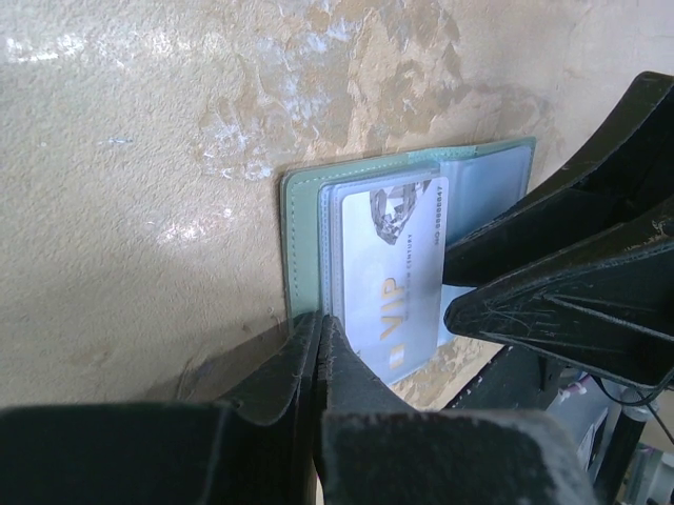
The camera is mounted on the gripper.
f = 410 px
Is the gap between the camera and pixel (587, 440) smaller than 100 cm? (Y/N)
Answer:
Y.
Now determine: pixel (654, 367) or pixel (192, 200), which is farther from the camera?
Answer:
Pixel (654, 367).
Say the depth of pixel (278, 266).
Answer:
13.7 cm.
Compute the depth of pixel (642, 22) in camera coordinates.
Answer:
32.4 cm.
